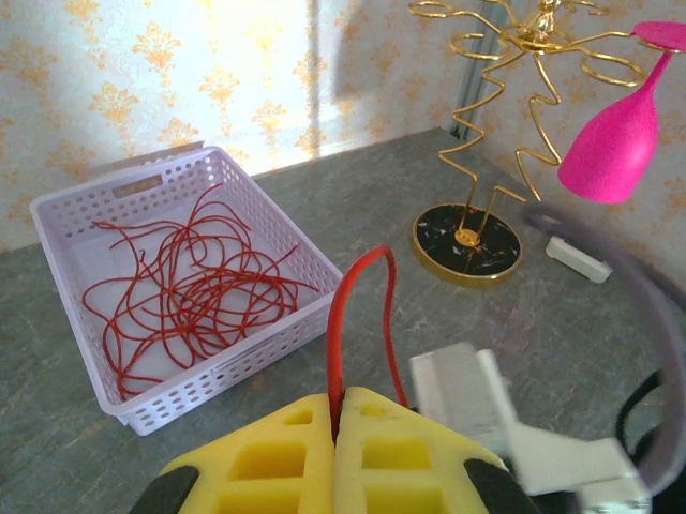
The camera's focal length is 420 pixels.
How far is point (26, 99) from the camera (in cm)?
49.2
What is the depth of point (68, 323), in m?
0.49
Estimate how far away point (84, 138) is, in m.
0.55
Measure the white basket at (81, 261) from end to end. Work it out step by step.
Actual size ≈ 25.4 cm
Endpoints: (71, 324), (307, 238)
Size in the image = √((307 - 71)² + (324 - 238)²) = 251 px
